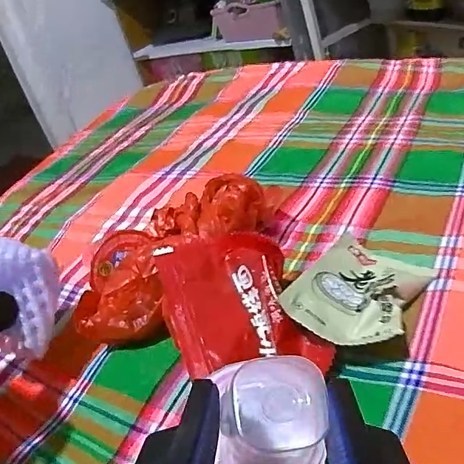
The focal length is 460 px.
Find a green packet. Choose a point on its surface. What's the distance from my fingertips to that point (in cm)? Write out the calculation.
Where the fingertips would meet: pixel (270, 406), depth ≈ 12.9 cm
Green packet: pixel (348, 301), depth ≈ 20.8 cm
Ahead = object depth - fingertip depth = 20.8 - 12.9 = 7.9 cm
Right of the fingertips ≈ 3.7 cm
Down from the fingertips ≈ -2.7 cm
Distance = √(ahead² + right² + down²) = √(7.9² + 3.7² + (-2.7)²) = 9.1 cm
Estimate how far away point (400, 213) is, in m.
0.262
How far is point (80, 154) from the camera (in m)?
0.493
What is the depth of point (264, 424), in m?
0.126
